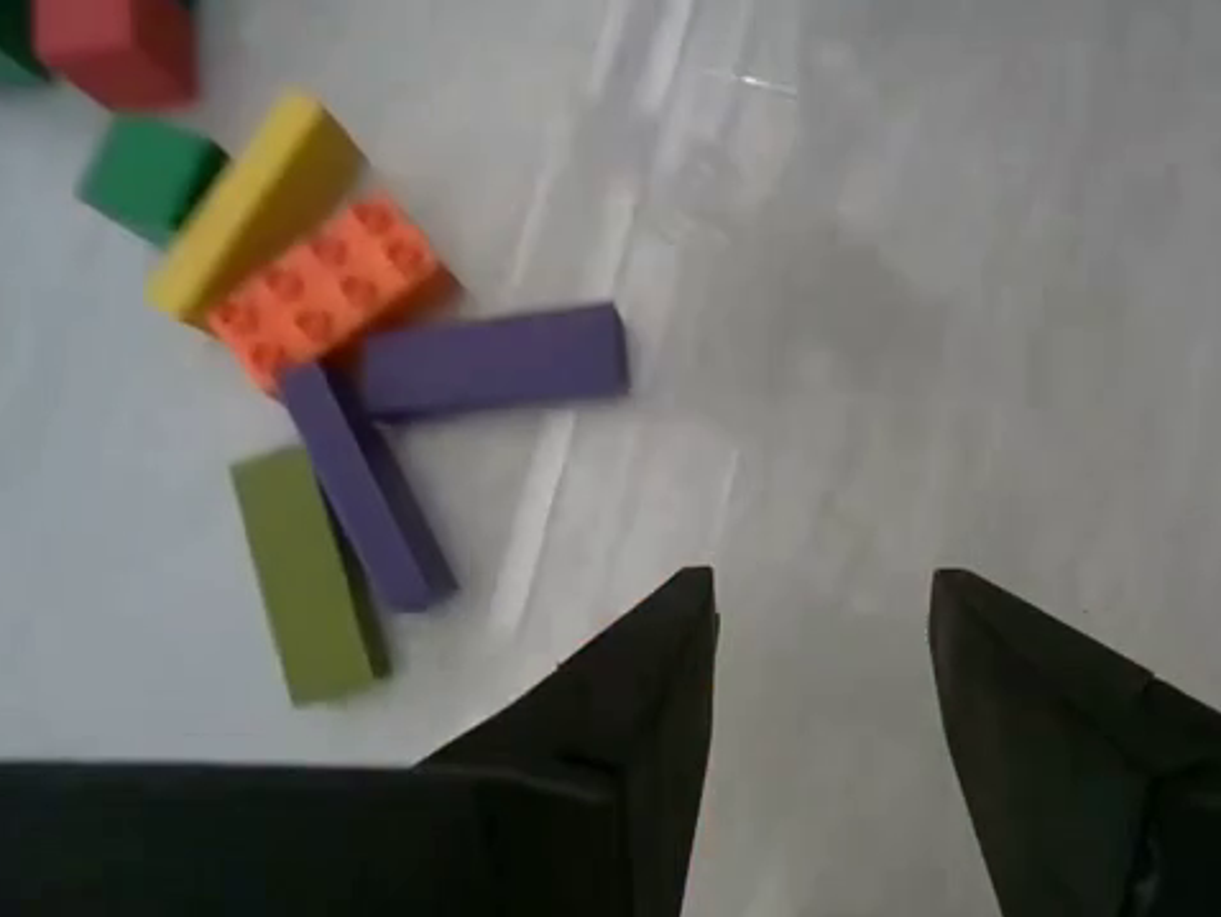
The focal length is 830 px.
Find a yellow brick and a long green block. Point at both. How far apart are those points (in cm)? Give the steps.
Yellow brick: at (287, 180), depth ≈ 24.5 cm
Long green block: at (320, 614), depth ≈ 23.3 cm
Difference in the image plane ≈ 12.8 cm
Depth difference = 24.5 - 23.3 = 1.2 cm
Straight-line distance = √(difference in the image plane² + depth difference²) = √(12.8² + 1.2²) = 12.9 cm
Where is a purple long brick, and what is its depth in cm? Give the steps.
Position in the image: (384, 524)
Edge pixels: (302, 366), (427, 606)
Size in pixels = √((427 - 302)² + (606 - 366)²) = 271 px
Physical size ≈ 7.8 cm
Depth = focal length × physical size / size in pixels = 830 × 7.8 / 271 = 23.9 cm
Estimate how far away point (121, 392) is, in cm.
26.0
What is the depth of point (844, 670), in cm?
24.2
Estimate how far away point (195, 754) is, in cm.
24.3
